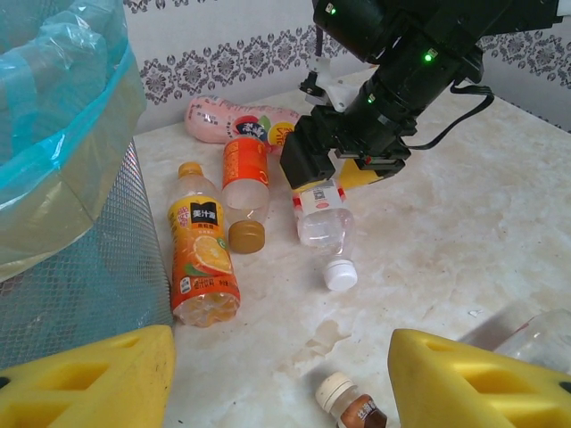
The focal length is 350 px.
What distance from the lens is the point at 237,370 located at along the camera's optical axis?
31.8cm

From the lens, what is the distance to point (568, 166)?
53.8 cm

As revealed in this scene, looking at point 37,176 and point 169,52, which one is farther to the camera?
point 169,52

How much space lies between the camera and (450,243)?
0.426 m

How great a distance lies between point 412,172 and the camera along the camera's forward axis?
0.516 meters

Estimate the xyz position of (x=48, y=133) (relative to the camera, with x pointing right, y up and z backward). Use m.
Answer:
(-0.074, 0.027, -0.112)

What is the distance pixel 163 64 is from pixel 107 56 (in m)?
0.439

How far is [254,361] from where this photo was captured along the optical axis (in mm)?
323

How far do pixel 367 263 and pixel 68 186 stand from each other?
0.339 metres

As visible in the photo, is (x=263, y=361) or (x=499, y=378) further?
(x=263, y=361)

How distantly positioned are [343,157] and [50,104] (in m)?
0.256

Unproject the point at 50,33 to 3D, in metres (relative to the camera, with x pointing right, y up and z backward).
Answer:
(-0.074, 0.059, -0.112)

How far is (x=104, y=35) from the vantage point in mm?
133

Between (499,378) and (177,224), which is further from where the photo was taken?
(177,224)

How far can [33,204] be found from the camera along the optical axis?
0.107 metres

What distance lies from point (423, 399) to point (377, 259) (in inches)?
13.52

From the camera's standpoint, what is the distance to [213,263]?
1.074ft
